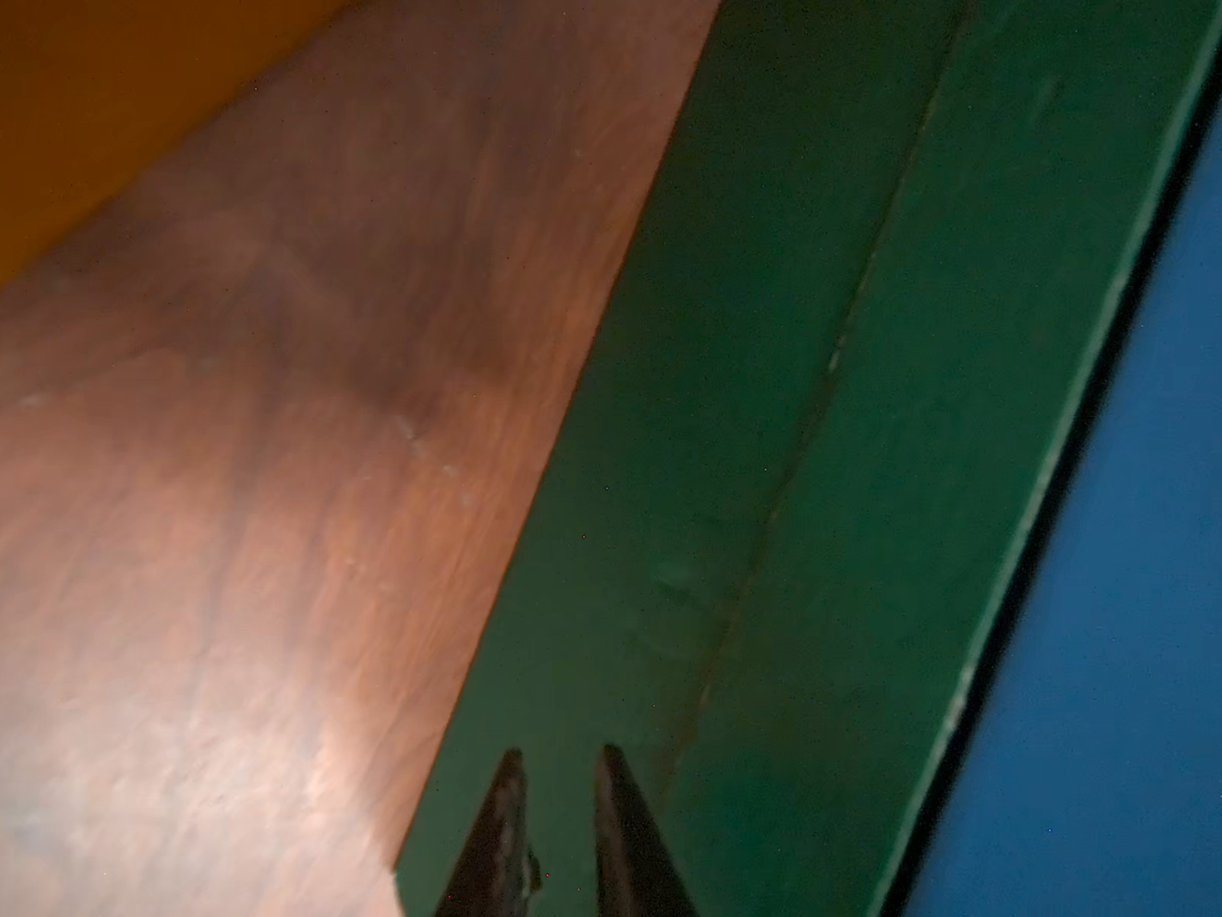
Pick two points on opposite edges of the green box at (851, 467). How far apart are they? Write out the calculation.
True size ≈ 11.0 cm
Edge pixels: (586, 367), (1030, 535)
Apparent size = √((1030 - 586)² + (535 - 367)²) = 475 px
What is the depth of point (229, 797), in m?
0.131
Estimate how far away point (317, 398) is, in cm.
12.1
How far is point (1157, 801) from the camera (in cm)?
6.0
